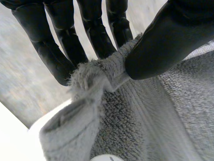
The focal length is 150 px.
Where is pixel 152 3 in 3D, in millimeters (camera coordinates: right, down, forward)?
(183, -312, 623)

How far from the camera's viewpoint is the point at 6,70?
0.537m

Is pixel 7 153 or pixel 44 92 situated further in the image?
pixel 44 92

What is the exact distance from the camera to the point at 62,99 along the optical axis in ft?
2.053

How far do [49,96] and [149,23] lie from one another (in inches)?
19.99

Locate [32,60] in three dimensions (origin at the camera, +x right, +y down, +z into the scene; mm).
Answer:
(-267, -71, 552)

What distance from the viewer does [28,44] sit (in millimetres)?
534

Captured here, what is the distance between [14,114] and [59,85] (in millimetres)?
199

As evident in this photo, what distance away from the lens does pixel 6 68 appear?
53.5 cm

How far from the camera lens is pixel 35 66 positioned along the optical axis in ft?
1.839

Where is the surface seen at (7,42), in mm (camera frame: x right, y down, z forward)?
(-329, -126, 515)

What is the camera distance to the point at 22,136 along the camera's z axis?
535 mm

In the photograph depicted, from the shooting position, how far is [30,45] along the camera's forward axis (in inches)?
21.13

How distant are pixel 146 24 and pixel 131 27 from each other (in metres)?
0.070

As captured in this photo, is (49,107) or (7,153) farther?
(49,107)

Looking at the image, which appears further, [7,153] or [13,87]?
[13,87]

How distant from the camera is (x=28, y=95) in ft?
1.910

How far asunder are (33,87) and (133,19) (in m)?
0.467

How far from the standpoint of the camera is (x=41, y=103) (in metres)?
0.606

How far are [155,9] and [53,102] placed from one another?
1.852 feet

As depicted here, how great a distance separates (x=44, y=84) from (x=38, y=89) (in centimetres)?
3.2
